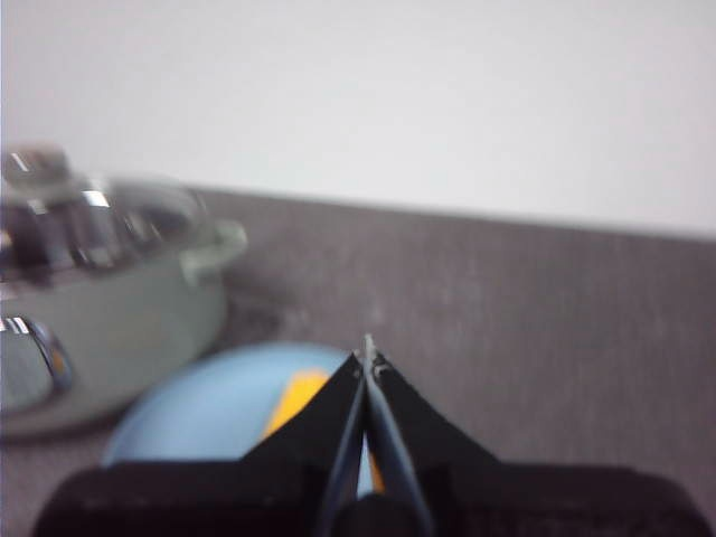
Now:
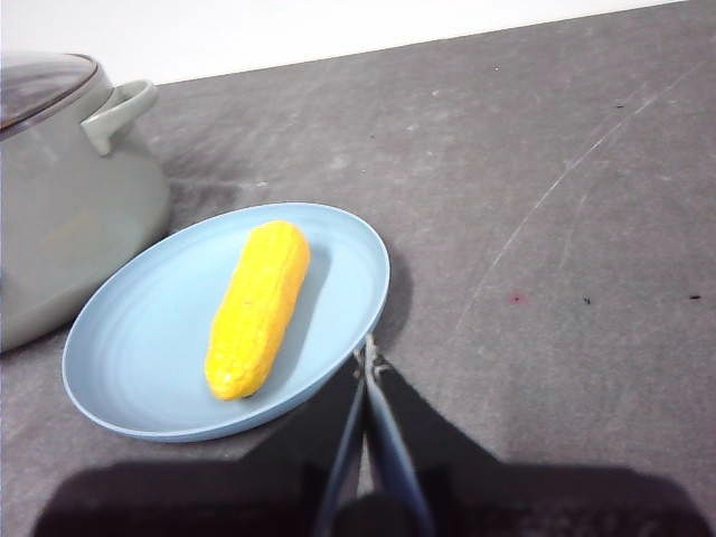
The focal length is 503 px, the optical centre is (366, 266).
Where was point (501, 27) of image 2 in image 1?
[539, 218]
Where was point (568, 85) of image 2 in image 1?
[591, 293]
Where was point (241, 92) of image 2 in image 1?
[300, 220]
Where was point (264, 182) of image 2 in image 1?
[308, 318]
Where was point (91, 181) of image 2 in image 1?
[173, 303]
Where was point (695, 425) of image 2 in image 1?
out of view
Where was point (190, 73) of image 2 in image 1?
[259, 190]
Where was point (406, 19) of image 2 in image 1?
[457, 193]
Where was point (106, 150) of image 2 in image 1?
[195, 284]
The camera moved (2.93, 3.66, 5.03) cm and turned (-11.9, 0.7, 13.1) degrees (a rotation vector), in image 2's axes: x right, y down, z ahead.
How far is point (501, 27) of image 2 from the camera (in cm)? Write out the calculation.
In image 1: (539, 218)
Lens distortion: small
Without the rotation = (539, 218) rotated by (11.9, -0.7, -13.1) degrees = (512, 70)
Shift in y = 70 - 27 = 43 px
Pixels from centre = 70 - 266 = -196 px
Depth = (focal length * move down - pixels from centre * move ahead) / shift = (503 * 3.66 - (-196) * 5.03) / 43 = (1840.98 - (-985.88)) / 43 = 2826.86 / 43 = 65.7 cm
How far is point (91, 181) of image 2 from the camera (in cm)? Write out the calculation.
In image 1: (173, 303)
Lens distortion: small
Without the rotation = (173, 303) rotated by (11.9, -0.7, -13.1) degrees = (168, 243)
Shift in x = 168 - 91 = 77 px
Pixels from centre = 168 - 366 = -198 px
Depth = (focal length * move right - pixels from centre * move ahead) / shift = (503 * 2.93 - (-198) * 5.03) / 77 = (1473.79 - (-995.94)) / 77 = 2469.73 / 77 = 32.1 cm
